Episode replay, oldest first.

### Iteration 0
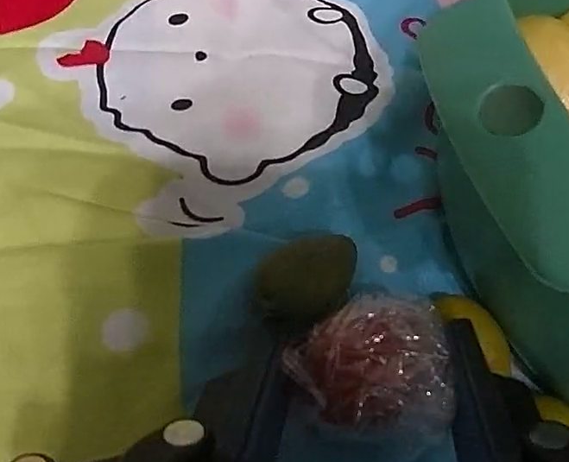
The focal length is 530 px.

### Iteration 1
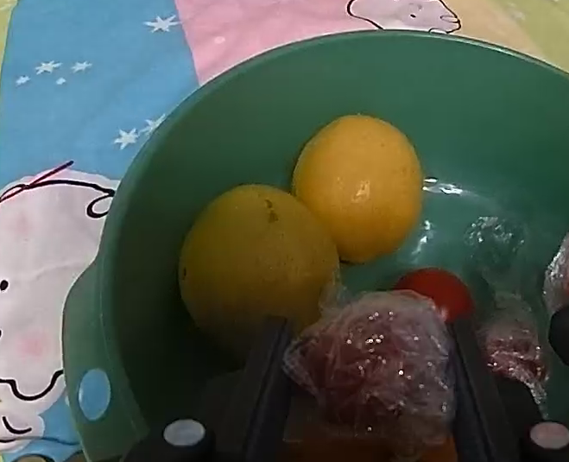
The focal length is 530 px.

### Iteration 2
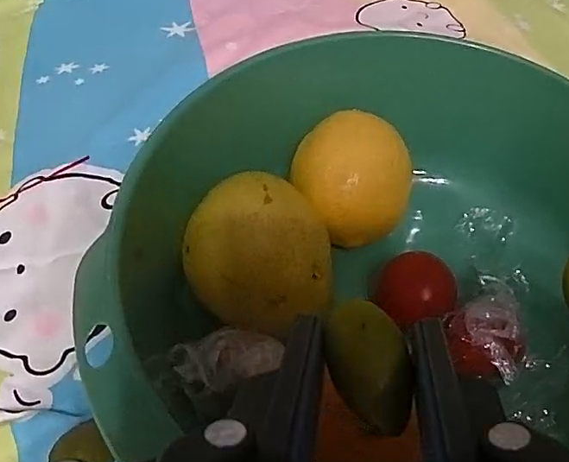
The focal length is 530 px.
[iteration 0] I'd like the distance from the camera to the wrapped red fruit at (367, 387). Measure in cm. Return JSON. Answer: {"estimate_cm": 10.2}

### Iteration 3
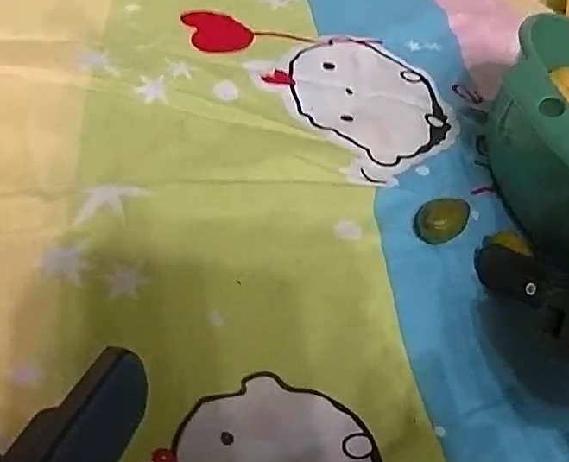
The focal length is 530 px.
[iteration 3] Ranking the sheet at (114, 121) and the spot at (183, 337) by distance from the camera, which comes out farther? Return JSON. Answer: {"estimate": "sheet at (114, 121)"}

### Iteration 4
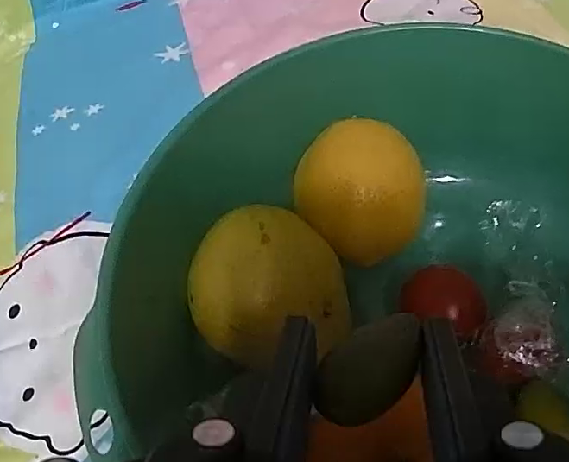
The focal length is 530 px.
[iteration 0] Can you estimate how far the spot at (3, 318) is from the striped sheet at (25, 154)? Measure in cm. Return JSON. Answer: {"estimate_cm": 4.9}
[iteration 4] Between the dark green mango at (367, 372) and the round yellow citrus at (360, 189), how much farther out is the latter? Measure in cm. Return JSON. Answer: {"estimate_cm": 8.1}
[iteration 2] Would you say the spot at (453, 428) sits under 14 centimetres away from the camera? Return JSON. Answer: {"estimate": true}
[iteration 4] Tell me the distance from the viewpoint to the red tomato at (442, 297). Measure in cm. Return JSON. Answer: {"estimate_cm": 18.1}
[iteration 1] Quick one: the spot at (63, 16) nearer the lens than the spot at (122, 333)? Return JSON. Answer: {"estimate": false}
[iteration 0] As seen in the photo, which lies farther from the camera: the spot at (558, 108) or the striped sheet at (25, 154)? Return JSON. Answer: {"estimate": "striped sheet at (25, 154)"}
